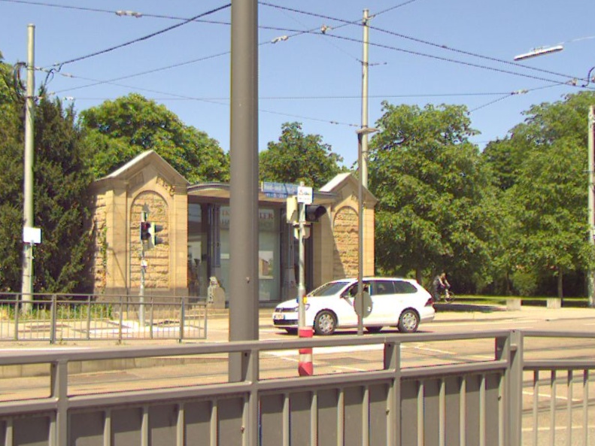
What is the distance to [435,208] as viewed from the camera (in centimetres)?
3338

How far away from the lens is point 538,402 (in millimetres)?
9071

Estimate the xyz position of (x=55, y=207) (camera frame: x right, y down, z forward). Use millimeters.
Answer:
(-7681, -504, 22696)

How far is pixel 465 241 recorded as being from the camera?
111 feet

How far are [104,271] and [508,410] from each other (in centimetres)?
1701

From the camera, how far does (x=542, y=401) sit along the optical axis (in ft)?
30.6

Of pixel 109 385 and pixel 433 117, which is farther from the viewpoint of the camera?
pixel 433 117

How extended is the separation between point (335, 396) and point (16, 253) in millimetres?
16165

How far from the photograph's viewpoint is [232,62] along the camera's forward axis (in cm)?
272

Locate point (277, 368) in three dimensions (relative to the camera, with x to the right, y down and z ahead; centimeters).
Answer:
(-34, 219, 1170)

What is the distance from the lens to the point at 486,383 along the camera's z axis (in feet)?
34.7

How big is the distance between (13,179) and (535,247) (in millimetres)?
28295

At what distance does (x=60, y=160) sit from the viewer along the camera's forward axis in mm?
23839

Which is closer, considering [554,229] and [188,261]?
[188,261]

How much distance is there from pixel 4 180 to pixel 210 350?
12.3m

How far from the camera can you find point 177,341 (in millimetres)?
14366

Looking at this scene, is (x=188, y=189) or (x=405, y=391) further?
(x=188, y=189)

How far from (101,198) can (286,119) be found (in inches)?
785

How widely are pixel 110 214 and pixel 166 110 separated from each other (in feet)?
74.1

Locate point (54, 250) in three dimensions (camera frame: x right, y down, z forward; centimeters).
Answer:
(-784, 83, 2303)

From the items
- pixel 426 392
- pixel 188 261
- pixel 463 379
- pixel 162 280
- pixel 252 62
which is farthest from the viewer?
pixel 188 261

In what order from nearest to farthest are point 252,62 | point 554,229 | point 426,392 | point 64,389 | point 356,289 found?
point 252,62
point 64,389
point 426,392
point 356,289
point 554,229

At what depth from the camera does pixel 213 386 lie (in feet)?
31.5
